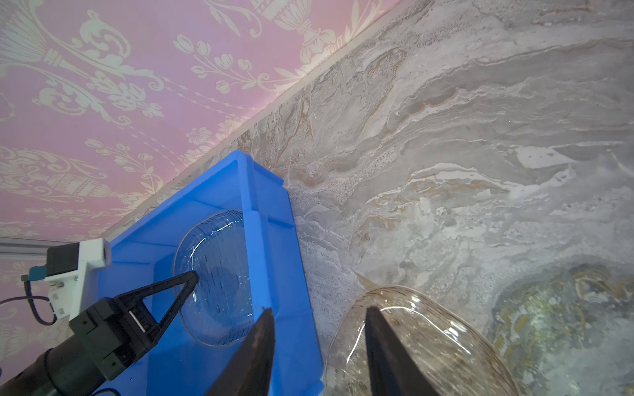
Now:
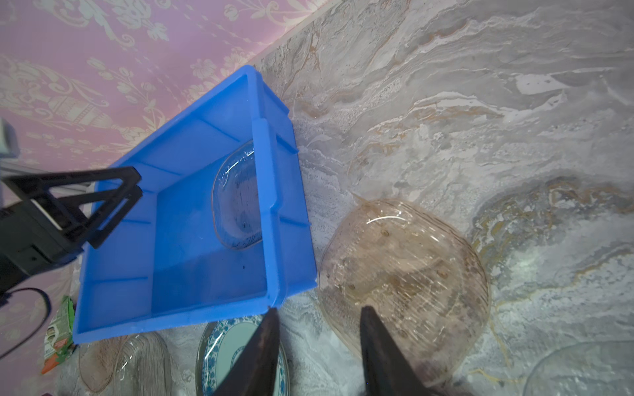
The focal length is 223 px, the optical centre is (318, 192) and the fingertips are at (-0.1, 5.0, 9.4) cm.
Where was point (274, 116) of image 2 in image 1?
[266, 197]
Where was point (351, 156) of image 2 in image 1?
[350, 230]
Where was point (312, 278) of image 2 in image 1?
[318, 376]
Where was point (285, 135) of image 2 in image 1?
[279, 213]
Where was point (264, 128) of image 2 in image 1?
[256, 219]
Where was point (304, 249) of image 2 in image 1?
[308, 341]
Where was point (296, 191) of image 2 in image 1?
[294, 274]
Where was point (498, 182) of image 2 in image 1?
[514, 267]
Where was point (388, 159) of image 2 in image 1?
[390, 235]
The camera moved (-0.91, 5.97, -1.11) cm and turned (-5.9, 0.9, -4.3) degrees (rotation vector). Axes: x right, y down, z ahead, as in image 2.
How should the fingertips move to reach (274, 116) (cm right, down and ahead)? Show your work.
Match in image 1: (266, 197)
Lens distortion: small, but non-square pixels can throw off triangulation
Depth ≈ 27.5 cm
Right of the camera ≈ -5.5 cm
Down from the camera ≈ -8.8 cm
Offset = (right, down, depth) - fingertips = (-5.5, -8.8, 27.5) - (-0.1, 5.0, 9.4) = (-5.4, -13.8, 18.1) cm
Between the fingers? no
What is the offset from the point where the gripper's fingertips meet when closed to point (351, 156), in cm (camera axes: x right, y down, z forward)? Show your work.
Match in image 1: (350, 230)
Lens distortion: small, but non-square pixels can throw off triangulation
Depth ≈ 27.8 cm
Right of the camera ≈ 4.1 cm
Down from the camera ≈ -4.3 cm
Offset = (right, down, depth) - fingertips = (4.1, -4.3, 27.8) - (-0.1, 5.0, 9.4) = (4.2, -9.3, 18.4) cm
Between the fingers? no
